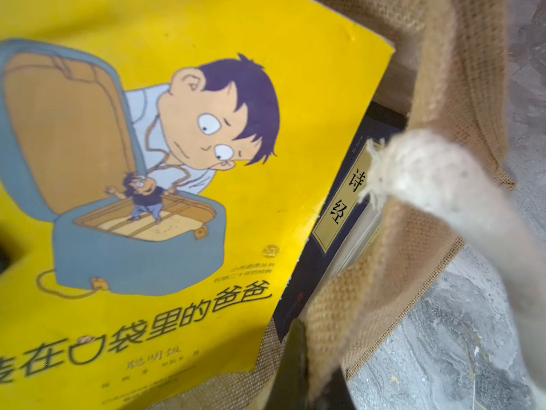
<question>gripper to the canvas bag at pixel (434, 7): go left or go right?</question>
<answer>Looks like right.</answer>
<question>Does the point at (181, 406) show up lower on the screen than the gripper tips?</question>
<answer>Yes.</answer>
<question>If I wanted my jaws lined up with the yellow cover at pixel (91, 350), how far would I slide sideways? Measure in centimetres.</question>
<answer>Around 9 cm to the left.</answer>
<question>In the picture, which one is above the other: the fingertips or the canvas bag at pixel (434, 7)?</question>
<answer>The canvas bag at pixel (434, 7) appears above the fingertips in the picture.</answer>
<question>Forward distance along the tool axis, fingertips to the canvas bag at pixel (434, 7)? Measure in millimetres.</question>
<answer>15 mm from the fingertips.</answer>
